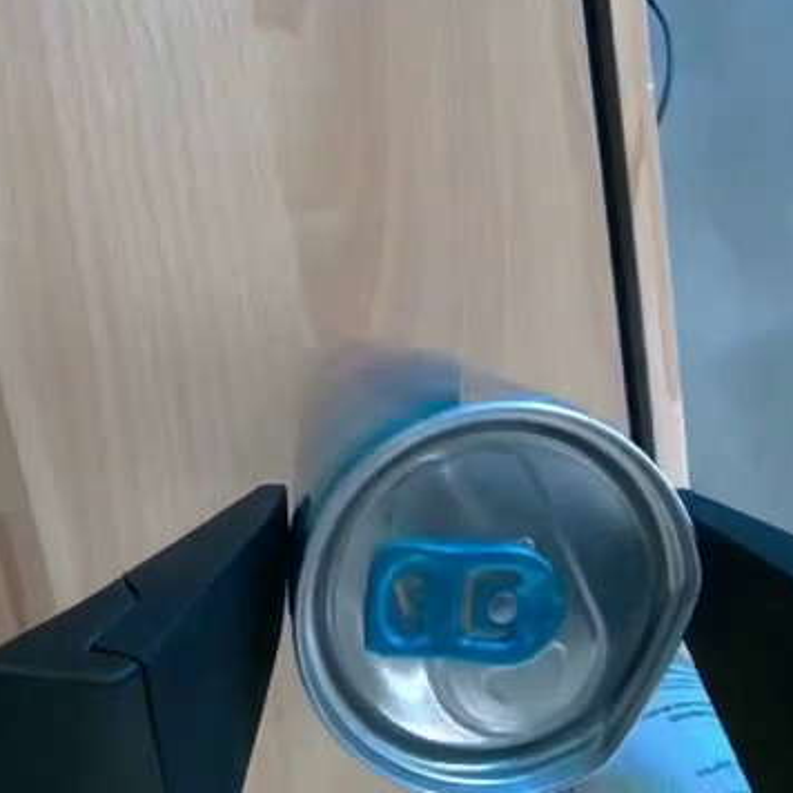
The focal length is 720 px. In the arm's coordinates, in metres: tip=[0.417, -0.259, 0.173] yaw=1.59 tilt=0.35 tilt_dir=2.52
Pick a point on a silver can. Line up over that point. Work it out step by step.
Silver can: at (495, 580)
Spot straight below the gripper: (494, 517)
Gap right in the image: about -0.007 m
Gap up in the image: about -0.001 m
Image right, in the arm's axes = (cos(yaw), sin(yaw)) = (cos(1.59), sin(1.59)) = (-0.019, 1.000)
Image up, in the arm's axes = (-sin(yaw), cos(yaw)) = (-1.000, -0.019)
Move = gap right * image right + gap up * image up = -0.007 * (-0.019, 1.000) + (-0.001) * (-1.000, -0.019) = (0.001, -0.007) m
Goal = tip + move = (0.417, -0.259) + (0.001, -0.007) = (0.418, -0.266) m
Distance to move = sqrt(0.001^2 + (-0.007)^2) = 0.007 m
Lined up before moving (within 0.02 m)? 0.007 < 0.02, so yes
